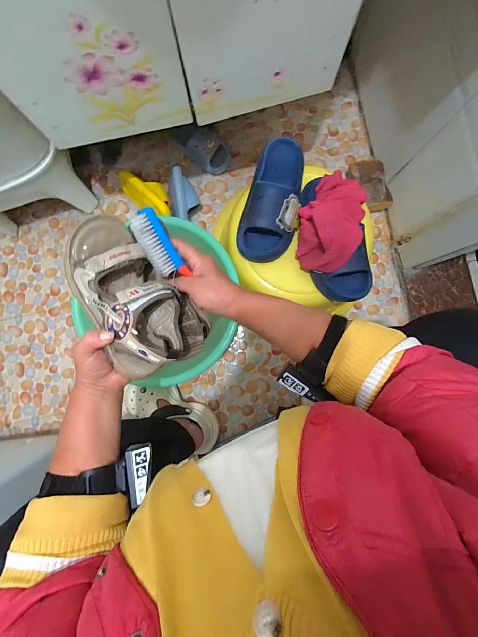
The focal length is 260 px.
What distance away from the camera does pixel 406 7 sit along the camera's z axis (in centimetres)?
56.8

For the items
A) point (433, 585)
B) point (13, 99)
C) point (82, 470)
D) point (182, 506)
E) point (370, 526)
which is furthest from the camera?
point (13, 99)

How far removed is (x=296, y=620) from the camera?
0.14m

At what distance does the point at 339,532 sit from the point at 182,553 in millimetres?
108

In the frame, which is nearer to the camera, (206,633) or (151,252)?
(206,633)

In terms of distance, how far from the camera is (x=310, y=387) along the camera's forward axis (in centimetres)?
35.3

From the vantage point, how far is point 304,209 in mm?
544

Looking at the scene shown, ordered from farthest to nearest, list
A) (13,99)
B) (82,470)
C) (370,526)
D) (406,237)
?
(406,237)
(13,99)
(82,470)
(370,526)

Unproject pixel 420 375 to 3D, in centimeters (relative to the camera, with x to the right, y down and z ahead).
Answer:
(17.6, 5.5, 25.6)

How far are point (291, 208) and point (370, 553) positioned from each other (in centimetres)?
53.5

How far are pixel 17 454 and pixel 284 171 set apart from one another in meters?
0.88

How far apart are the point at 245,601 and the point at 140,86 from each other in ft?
2.09

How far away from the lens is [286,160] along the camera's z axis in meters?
0.56

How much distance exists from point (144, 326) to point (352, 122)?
0.84 metres

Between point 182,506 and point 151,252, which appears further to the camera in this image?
point 151,252

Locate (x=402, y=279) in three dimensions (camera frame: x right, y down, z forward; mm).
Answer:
(459, -110, 742)

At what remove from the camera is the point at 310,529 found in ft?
0.52

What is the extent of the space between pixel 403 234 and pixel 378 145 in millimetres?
269

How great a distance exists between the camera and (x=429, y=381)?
0.25 metres

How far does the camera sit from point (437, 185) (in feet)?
1.85

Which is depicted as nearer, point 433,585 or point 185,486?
point 433,585

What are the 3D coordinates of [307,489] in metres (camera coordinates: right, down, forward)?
(0.046, 0.115, 0.178)

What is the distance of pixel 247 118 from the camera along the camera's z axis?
2.562 feet
